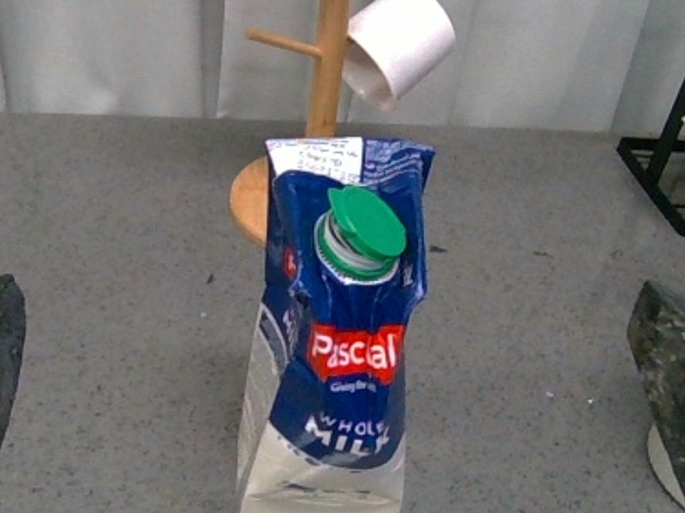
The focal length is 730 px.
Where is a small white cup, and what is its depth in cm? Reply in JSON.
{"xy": [402, 33], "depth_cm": 50.6}
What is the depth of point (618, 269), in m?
0.55
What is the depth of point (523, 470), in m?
0.40
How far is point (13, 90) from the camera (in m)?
0.69
